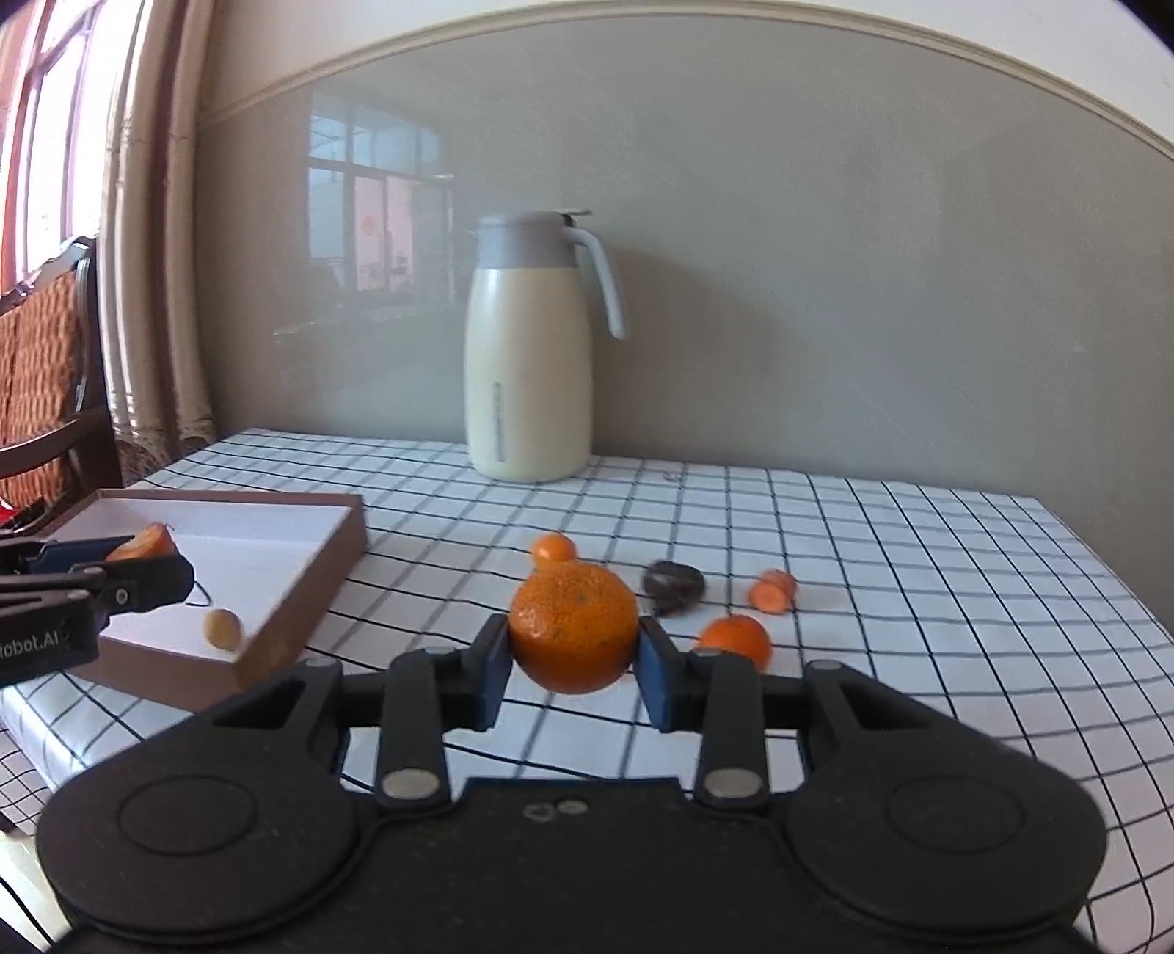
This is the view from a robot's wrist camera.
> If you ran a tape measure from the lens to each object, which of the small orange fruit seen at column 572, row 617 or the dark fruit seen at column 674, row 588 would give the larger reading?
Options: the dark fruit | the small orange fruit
the dark fruit
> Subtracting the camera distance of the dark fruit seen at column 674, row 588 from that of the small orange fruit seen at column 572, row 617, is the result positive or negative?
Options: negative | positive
negative
